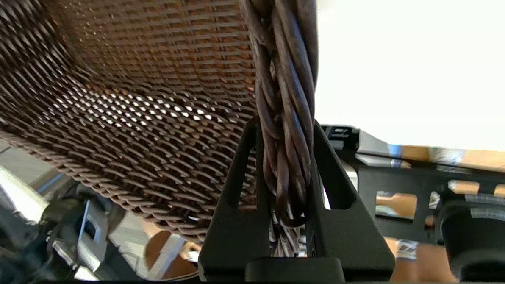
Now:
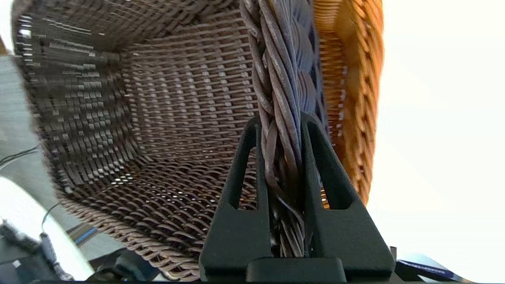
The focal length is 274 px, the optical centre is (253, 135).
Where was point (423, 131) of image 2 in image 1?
[347, 20]
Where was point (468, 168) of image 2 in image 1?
[383, 51]
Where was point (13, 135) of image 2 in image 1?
out of view
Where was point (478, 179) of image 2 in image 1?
[391, 61]
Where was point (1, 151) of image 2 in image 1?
out of view
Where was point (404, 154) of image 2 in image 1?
[333, 45]
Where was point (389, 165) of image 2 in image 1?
[320, 58]
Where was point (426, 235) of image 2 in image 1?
[353, 119]
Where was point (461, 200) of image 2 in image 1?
[378, 82]
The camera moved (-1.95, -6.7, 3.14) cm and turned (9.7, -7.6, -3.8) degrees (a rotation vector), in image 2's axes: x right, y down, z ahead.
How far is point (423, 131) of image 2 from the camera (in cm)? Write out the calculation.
Same point in image 1: (347, 20)
Lens distortion: small
With the camera's turn undone = (347, 20) rotated by (-9.7, 7.6, 3.8) degrees = (390, 74)
Parallax in y = 74 - 131 = -57 px
Pixels from centre = 74 - 135 = -61 px
Depth = (focal length × move down - pixels from centre × move ahead) / parallax = (274 × (-6.7) - (-61) × 3.14) / (-57) = (-1835.8 - (-191.54)) / (-57) = -1644.26 / (-57) = 28.8 cm
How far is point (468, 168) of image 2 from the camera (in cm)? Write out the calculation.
Same point in image 1: (383, 51)
Lens distortion: small
With the camera's turn undone = (383, 51) rotated by (-9.7, 7.6, 3.8) degrees = (429, 106)
Parallax in y = 106 - 168 = -62 px
Pixels from centre = 106 - 135 = -29 px
Depth = (focal length × move down - pixels from centre × move ahead) / parallax = (274 × (-6.7) - (-29) × 3.14) / (-62) = (-1835.8 - (-91.06)) / (-62) = -1744.74 / (-62) = 28.1 cm
